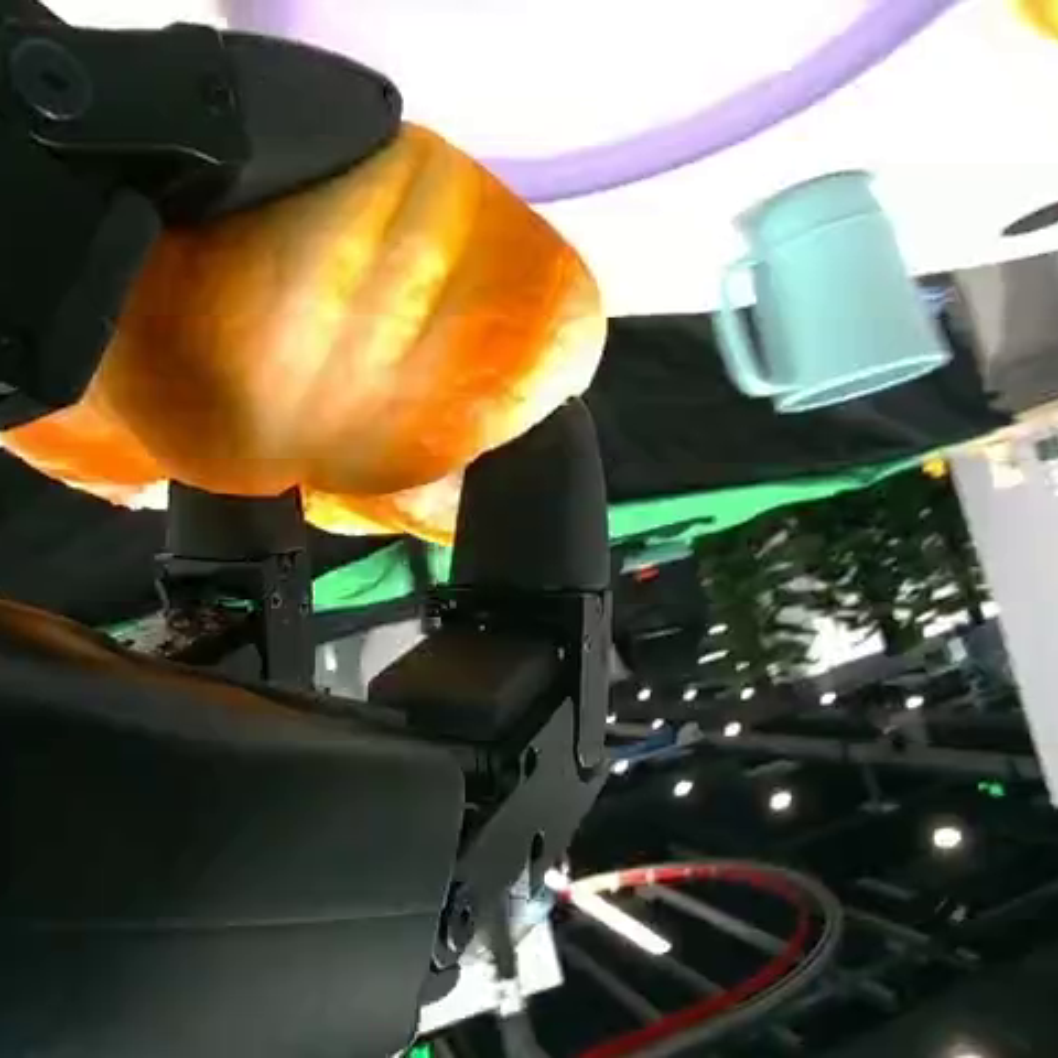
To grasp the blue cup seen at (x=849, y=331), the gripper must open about 90 millimetres.
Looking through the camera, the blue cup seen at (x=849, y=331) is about 389 millimetres away.
